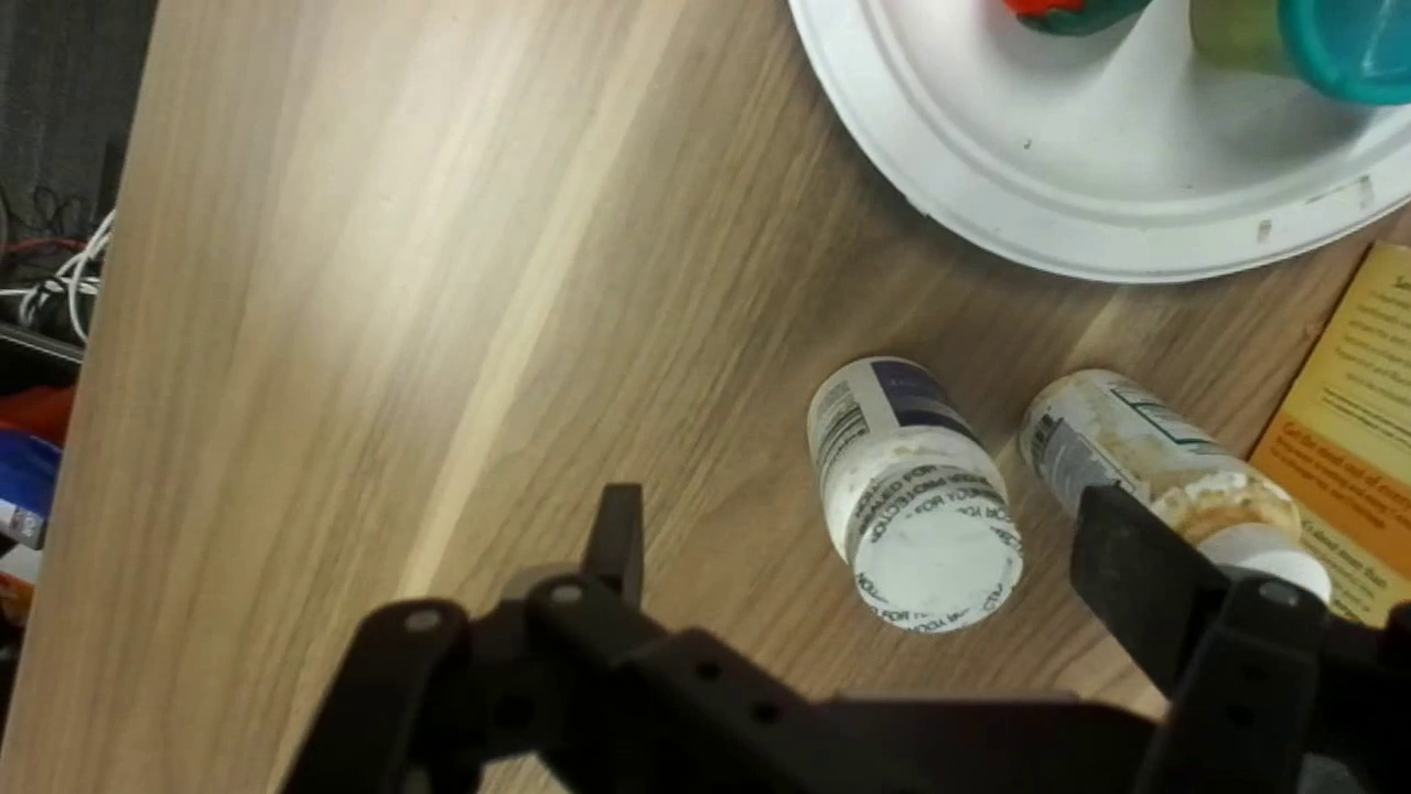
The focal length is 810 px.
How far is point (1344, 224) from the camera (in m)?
0.217
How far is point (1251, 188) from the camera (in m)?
0.220
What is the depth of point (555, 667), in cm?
11.1
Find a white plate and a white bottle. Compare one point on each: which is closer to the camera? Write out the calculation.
White plate: at (1124, 163), depth ≈ 22.8 cm
White bottle: at (918, 519), depth ≈ 18.4 cm
Comparison: 18.4 < 22.8
Closer: white bottle
